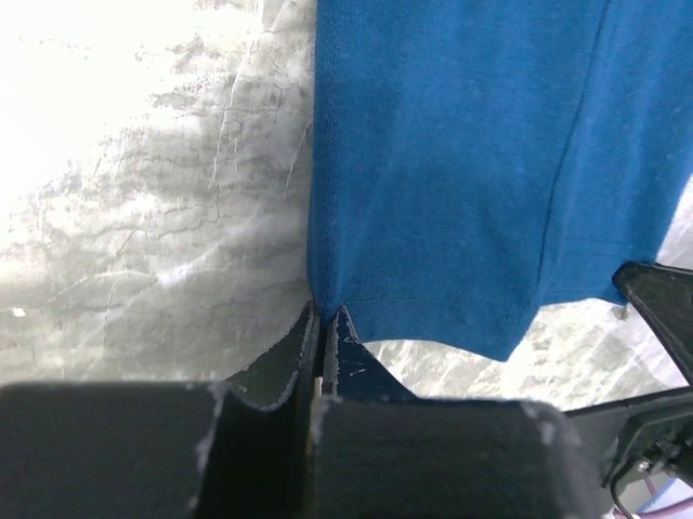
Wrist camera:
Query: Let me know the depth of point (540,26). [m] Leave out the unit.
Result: 0.149
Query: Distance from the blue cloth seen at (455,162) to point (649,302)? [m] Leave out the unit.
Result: 0.137
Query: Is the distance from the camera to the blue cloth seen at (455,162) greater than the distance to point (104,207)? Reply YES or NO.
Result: YES
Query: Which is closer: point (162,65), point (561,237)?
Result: point (162,65)
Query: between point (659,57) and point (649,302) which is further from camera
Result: point (649,302)
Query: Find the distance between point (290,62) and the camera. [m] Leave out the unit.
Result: 0.121
